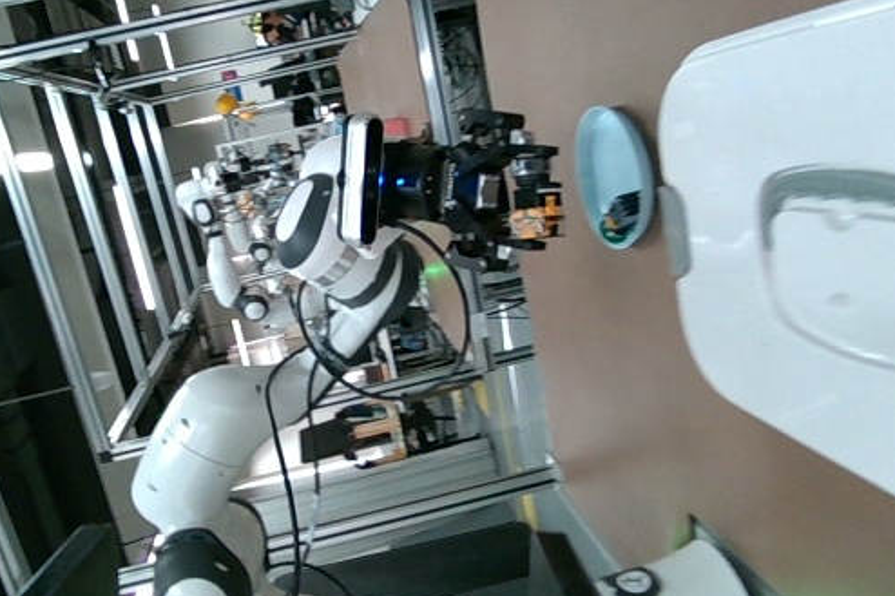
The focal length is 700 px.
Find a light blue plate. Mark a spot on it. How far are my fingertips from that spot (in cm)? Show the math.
Where the fingertips would meet: pixel (330, 546), depth ~ 16.4 cm
Light blue plate: pixel (615, 171), depth ~ 88.4 cm
Ahead = object depth - fingertip depth = 88.4 - 16.4 = 72.0 cm
Right of the fingertips ~ 31.2 cm
Down from the fingertips ~ -21.1 cm
Distance = sqrt(ahead**2 + right**2 + down**2) = sqrt(72.0**2 + 31.2**2 + (-21.1)**2) = 81.3 cm
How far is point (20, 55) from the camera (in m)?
1.89
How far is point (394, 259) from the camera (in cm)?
65.8
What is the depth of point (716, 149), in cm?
41.3
